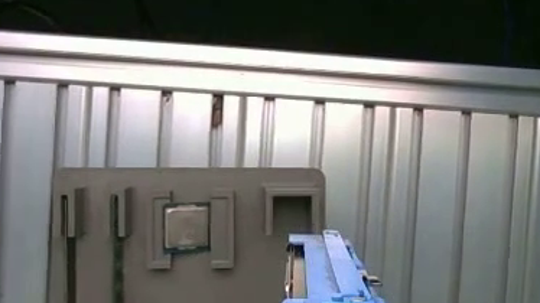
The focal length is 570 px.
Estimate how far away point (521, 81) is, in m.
0.46
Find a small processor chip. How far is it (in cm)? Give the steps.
Location: (184, 225)
Edge pixels: (186, 204), (186, 251)
Span in pixels = 251 - 204 = 47 px
Real span ~ 3.6 cm
Depth = focal length * real span / span in pixels = 570 * 3.6 / 47 = 43.7 cm
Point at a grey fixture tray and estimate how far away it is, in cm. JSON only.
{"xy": [113, 299], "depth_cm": 42.4}
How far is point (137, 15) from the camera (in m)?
1.24
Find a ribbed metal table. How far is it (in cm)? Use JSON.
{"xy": [533, 284], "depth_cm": 46.7}
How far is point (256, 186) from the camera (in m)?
0.44
